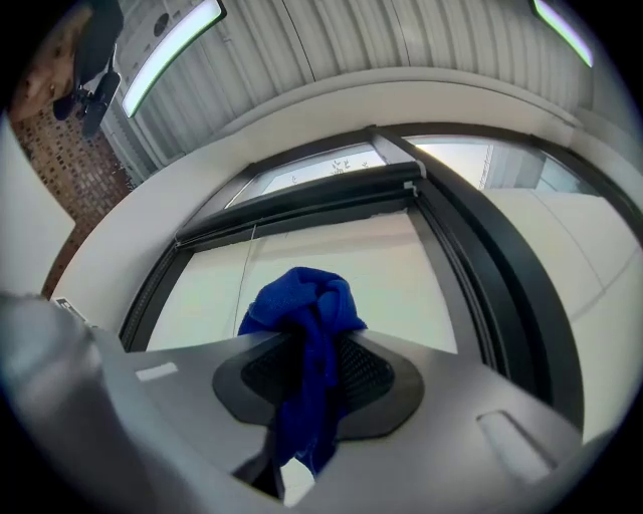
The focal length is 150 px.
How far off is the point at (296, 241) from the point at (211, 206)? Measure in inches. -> 26.6
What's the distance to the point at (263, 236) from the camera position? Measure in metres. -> 0.430
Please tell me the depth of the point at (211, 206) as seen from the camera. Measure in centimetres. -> 70.7
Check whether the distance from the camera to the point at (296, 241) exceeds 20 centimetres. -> yes
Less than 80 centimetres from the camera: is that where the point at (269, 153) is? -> no
